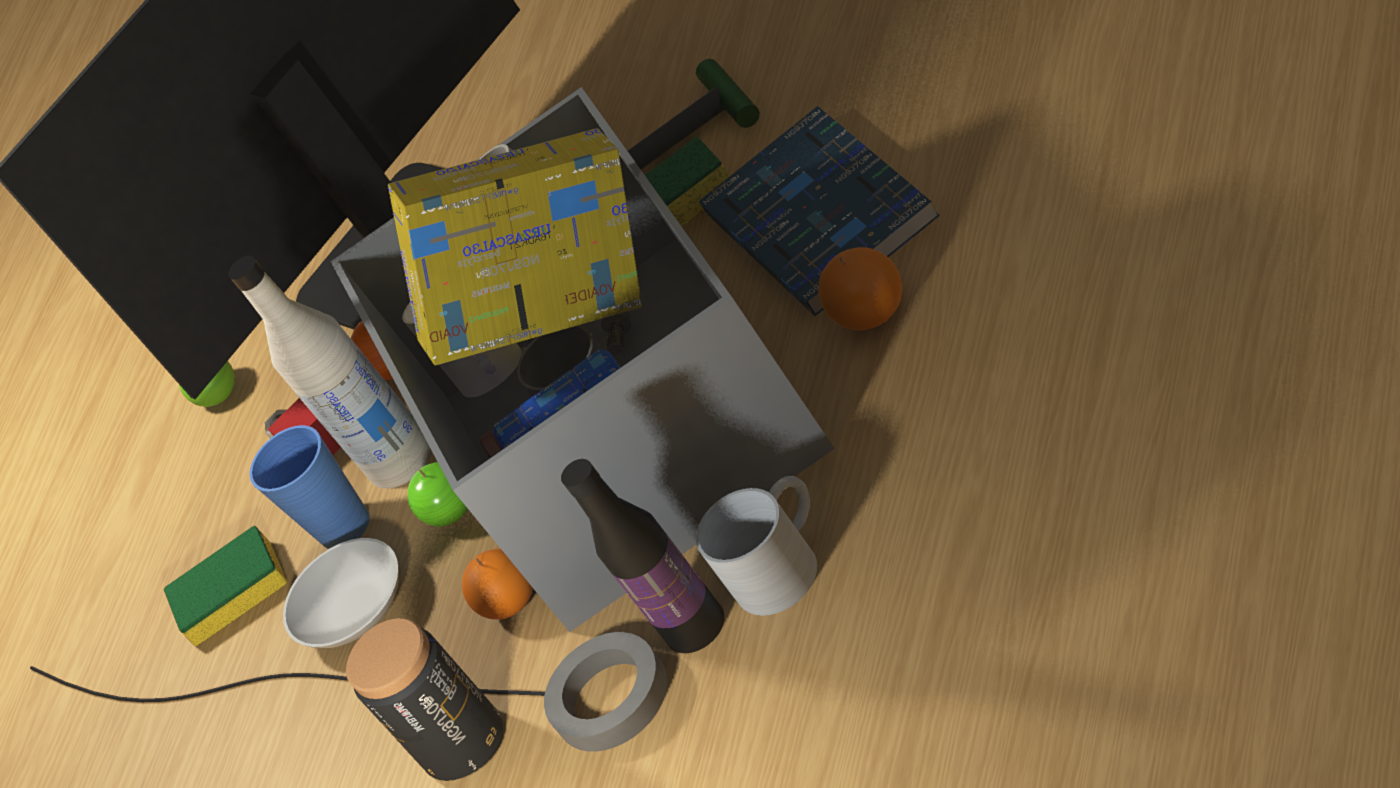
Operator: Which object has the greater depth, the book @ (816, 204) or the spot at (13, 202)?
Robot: spot at (13, 202)
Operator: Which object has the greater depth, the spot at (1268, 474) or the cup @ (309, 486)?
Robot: cup @ (309, 486)
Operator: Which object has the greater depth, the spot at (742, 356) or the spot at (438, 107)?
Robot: spot at (438, 107)
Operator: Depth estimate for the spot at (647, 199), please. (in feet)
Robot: 10.3
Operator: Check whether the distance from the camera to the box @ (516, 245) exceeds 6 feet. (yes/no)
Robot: Yes.
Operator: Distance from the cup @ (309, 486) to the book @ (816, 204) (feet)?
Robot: 1.9
